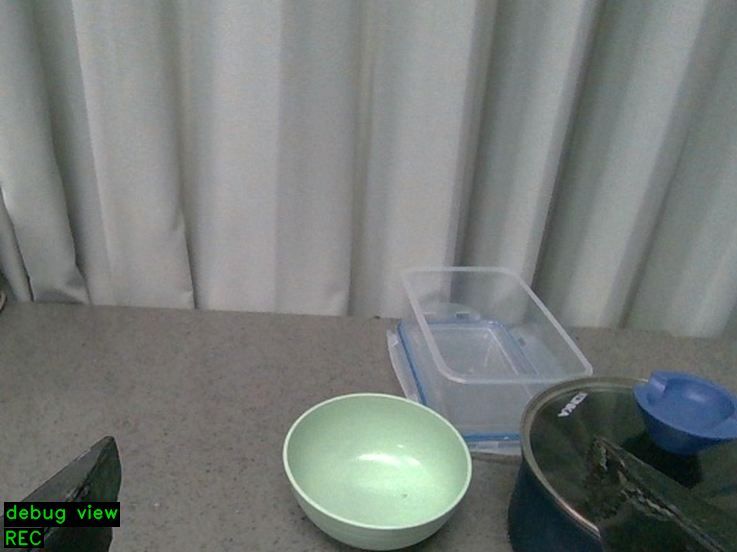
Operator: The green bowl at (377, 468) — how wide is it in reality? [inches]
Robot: Width-wise, the green bowl at (377, 468) comes in at 5.1 inches.
